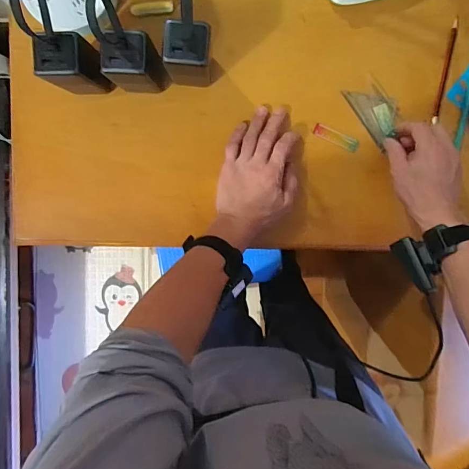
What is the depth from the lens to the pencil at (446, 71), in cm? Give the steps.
Edges: (457, 18), (434, 123)
Real size across the line of sight ≈ 15.5 cm
Apparent size = √((457 − 434)² + (123 − 18)²) = 107 px
Focal length ≈ 380 px
Distance from the camera = focal length × real size ÷ apparent size = 380 × 15.5 ÷ 107 = 55.0 cm
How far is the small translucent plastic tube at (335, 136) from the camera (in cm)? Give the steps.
Edges: (313, 126), (358, 148)
Real size across the line of sight ≈ 7.3 cm
Apparent size = √((358 − 313)² + (148 − 126)²) = 50 px
Distance from the camera = focal length × real size ÷ apparent size = 380 × 7.3 ÷ 50 = 55.5 cm
